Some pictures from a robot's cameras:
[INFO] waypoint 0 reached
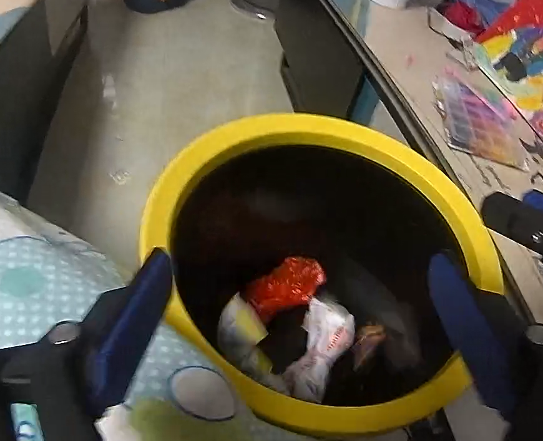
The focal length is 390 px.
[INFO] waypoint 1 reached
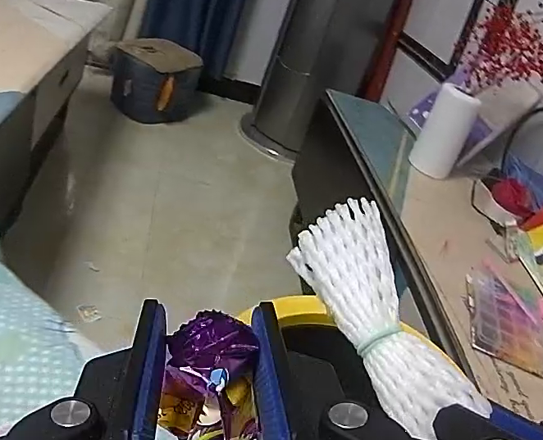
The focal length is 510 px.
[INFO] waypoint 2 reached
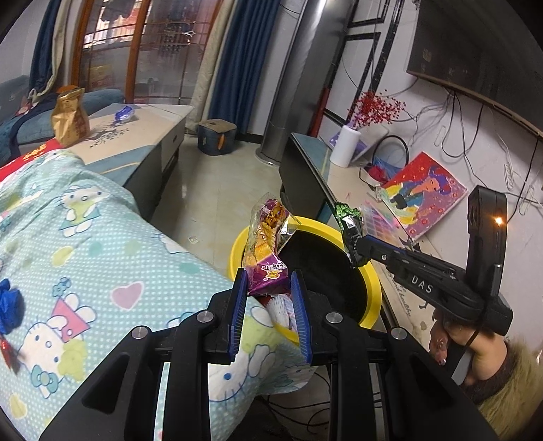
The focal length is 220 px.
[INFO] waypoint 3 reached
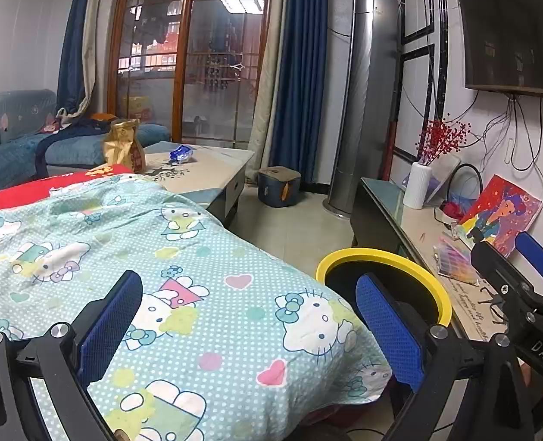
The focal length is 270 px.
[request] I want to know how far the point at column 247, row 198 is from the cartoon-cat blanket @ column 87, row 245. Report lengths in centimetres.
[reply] 175.8 cm
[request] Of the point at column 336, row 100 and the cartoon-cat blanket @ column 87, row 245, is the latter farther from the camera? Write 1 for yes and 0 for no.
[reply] 0
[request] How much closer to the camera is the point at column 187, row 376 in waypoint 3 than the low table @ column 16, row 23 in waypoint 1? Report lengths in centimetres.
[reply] 88.4 cm
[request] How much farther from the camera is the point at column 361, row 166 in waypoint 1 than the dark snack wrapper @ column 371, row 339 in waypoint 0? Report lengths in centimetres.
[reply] 61.4 cm
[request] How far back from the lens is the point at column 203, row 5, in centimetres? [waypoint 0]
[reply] 154.5 cm
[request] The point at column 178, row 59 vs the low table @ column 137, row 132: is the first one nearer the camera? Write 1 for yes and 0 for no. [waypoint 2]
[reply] 0
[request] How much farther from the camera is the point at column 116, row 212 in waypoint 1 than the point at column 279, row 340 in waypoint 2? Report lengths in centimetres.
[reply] 110.9 cm
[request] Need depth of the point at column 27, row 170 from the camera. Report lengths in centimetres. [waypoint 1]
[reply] 112.1 cm
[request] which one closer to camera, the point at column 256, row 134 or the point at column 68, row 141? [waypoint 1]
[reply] the point at column 68, row 141
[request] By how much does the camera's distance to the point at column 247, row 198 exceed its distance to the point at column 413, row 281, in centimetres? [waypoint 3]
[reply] 156.3 cm
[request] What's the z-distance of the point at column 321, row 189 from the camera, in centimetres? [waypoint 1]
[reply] 122.3 cm
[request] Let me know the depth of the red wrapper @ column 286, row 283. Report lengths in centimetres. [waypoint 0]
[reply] 44.8 cm
